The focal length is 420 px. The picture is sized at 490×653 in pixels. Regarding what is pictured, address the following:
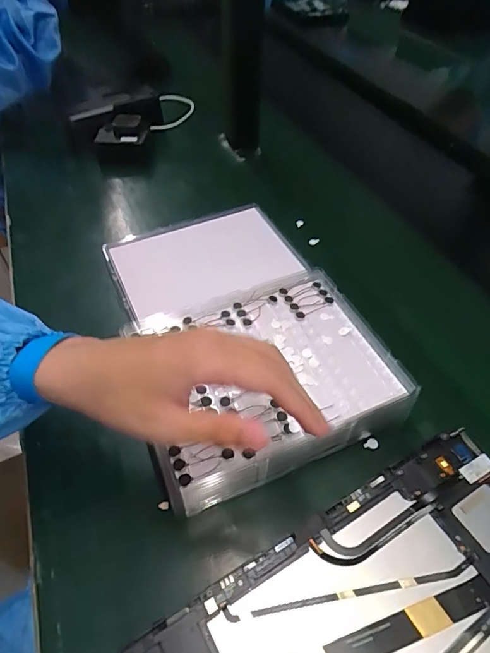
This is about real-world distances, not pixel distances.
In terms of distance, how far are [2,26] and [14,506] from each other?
0.844 meters

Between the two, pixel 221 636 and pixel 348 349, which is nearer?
pixel 221 636

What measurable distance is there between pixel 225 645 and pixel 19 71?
948mm

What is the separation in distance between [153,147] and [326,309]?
1.371 feet

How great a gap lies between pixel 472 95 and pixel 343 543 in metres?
1.596

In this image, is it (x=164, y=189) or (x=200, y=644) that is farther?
(x=164, y=189)

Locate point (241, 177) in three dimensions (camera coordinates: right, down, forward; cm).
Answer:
(-0.6, -24.4, 68.3)

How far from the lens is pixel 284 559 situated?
0.232 m

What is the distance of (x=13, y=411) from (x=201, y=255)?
386 millimetres

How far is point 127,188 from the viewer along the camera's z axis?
66.3cm

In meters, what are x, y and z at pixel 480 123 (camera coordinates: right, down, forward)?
(0.750, -0.646, 1.330)

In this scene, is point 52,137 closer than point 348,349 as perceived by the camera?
No

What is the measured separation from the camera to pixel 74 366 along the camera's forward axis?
10.14 inches

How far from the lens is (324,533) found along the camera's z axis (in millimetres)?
241

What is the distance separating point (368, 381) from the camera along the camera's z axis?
360 millimetres

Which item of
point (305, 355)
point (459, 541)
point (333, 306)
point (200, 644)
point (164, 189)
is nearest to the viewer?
point (200, 644)

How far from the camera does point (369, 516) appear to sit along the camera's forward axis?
9.83 inches

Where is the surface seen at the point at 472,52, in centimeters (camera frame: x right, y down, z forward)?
(69.6, -83.8, 127.7)

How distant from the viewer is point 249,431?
0.229 m

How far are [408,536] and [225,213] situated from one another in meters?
0.442

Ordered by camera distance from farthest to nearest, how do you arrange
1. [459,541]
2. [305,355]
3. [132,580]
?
[305,355] > [132,580] > [459,541]

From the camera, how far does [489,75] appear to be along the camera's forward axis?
131.7cm

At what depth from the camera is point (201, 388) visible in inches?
11.36
